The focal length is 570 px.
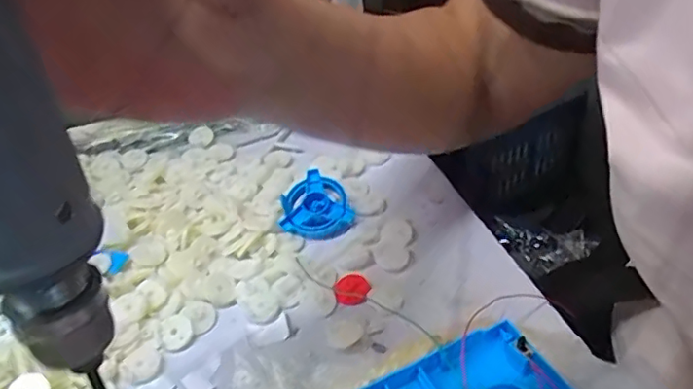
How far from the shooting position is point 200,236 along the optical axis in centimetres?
41.6

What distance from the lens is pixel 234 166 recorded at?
494mm

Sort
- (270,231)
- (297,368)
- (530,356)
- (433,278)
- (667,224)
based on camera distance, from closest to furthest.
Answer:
(667,224), (530,356), (297,368), (433,278), (270,231)

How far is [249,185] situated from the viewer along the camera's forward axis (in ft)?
1.548

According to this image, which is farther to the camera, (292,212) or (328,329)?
(292,212)

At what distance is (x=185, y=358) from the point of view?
350mm

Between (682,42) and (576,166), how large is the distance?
2.851 feet

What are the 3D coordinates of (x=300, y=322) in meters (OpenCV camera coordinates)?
(-0.029, 0.082, 0.363)

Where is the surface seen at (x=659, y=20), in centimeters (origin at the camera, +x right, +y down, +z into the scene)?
(14.3, -7.9, 25.9)

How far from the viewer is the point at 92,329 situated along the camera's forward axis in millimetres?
149

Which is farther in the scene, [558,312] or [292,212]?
[292,212]

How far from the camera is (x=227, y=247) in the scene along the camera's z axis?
0.419 metres

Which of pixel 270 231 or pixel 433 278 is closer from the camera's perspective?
pixel 433 278

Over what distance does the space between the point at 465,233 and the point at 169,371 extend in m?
0.217

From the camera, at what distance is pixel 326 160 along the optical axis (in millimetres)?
484

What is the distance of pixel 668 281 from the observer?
0.263m

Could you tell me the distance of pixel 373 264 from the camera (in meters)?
0.395

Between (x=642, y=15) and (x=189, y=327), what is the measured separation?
0.307 m

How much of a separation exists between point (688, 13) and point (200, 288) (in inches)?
12.48

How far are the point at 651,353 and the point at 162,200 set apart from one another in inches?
14.47

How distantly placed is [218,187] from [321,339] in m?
0.193

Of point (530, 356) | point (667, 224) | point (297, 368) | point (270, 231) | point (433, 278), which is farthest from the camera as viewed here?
point (270, 231)

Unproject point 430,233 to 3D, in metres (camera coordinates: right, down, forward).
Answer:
(0.061, 0.029, 0.413)
